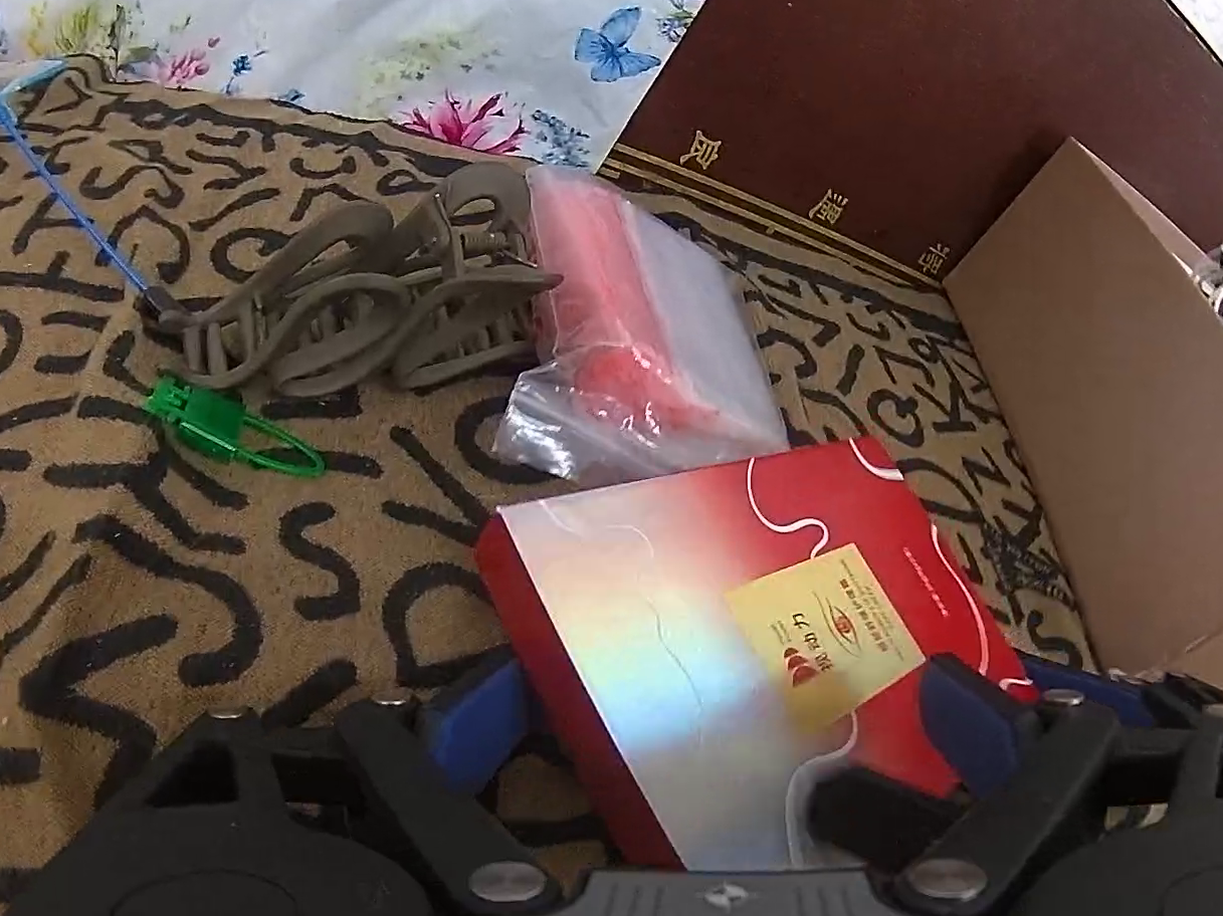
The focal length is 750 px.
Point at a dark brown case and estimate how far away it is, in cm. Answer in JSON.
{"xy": [937, 34], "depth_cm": 29.9}
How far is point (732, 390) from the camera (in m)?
0.221
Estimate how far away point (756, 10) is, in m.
0.281
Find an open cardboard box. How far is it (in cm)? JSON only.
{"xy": [1158, 446], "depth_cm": 26.3}
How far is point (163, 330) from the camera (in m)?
0.147
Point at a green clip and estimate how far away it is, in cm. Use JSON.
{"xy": [223, 421], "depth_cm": 14.3}
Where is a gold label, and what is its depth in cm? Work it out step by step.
Position in the image: (736, 607)
Endpoints: (786, 567), (865, 700)
Apparent span = sqrt((865 - 786)^2 + (700 - 567)^2) = 155 px
Actual span: about 3.4 cm
Distance = focal length * actual span / apparent span = 750 * 3.4 / 155 = 16.5 cm
